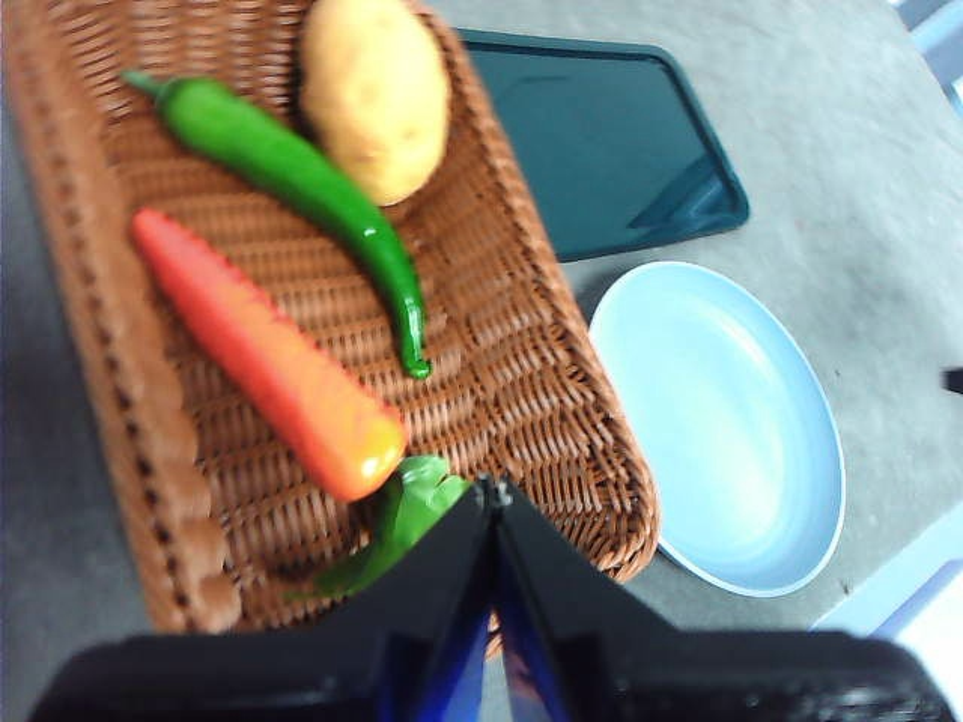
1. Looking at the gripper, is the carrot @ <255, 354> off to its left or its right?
Should be left.
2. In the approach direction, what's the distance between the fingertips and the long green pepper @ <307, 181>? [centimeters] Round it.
Around 18 cm to go.
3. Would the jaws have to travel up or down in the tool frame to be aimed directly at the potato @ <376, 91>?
In the end effector's frame, the vertical direction toward the potato @ <376, 91> is up.
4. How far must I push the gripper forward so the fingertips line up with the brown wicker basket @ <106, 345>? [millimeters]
The brown wicker basket @ <106, 345> is 84 mm ahead.
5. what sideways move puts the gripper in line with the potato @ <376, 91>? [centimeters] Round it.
5 cm to the left, more or less.
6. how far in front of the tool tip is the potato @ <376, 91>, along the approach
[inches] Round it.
8 in ahead.
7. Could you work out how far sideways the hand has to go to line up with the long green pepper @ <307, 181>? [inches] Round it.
Approximately 3 in to the left.
